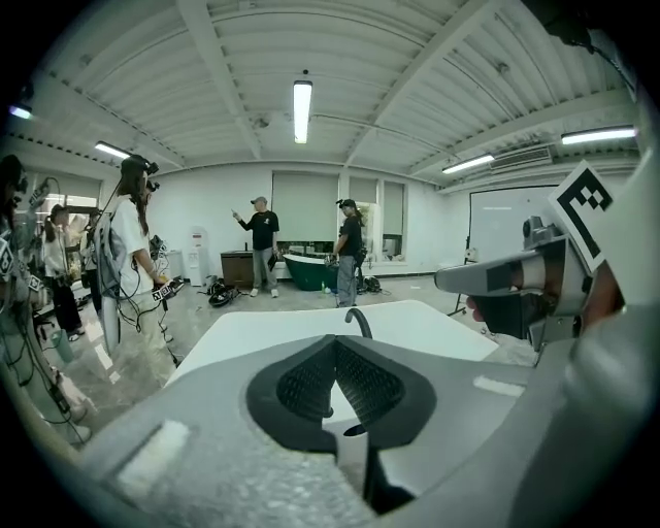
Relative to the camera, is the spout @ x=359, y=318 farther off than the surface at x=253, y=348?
No.

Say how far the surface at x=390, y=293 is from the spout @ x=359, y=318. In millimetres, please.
approx 2545 millimetres

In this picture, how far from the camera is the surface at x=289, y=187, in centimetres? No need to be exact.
About 302 centimetres.

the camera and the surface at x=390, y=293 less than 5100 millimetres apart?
Yes.

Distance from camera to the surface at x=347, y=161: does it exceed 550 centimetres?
No.

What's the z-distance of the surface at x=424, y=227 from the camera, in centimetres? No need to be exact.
Close to 372 centimetres.

